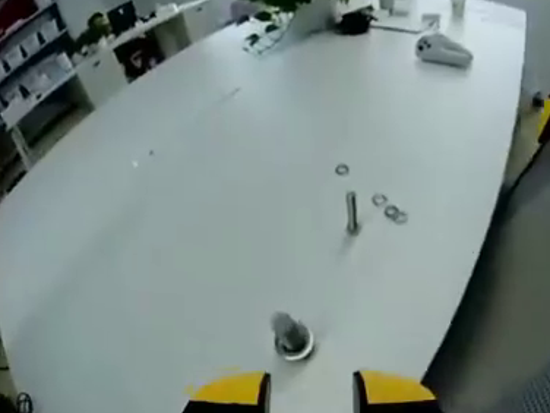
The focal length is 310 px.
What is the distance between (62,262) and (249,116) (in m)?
0.454

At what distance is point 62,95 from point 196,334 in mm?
4926

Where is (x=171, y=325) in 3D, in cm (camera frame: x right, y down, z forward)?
(-12.4, 13.6, 33.0)

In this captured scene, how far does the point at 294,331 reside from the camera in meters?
0.246

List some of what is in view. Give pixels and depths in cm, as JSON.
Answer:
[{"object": "thin threaded stud", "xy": [351, 213], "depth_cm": 33.0}, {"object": "white table", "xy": [214, 172], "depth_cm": 50.1}, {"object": "single washer", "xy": [340, 169], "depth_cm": 43.4}, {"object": "short bolt", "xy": [291, 336], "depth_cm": 24.5}]

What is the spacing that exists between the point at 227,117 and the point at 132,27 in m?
3.617

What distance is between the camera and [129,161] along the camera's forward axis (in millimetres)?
612

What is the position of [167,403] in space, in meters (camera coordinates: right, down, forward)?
(-0.120, 0.204, 0.266)

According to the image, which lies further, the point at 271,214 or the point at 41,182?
the point at 41,182

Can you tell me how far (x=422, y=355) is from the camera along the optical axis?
0.793 ft

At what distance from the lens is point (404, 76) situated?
0.592 meters

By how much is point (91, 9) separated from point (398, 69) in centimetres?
522.8

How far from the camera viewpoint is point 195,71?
0.902 metres

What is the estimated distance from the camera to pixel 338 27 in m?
0.877

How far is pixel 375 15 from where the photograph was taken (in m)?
0.948

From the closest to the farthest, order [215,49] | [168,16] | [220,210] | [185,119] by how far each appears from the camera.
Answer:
[220,210] < [185,119] < [215,49] < [168,16]

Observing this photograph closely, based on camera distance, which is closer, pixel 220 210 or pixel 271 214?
pixel 271 214

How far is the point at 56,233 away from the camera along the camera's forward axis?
1.722 ft
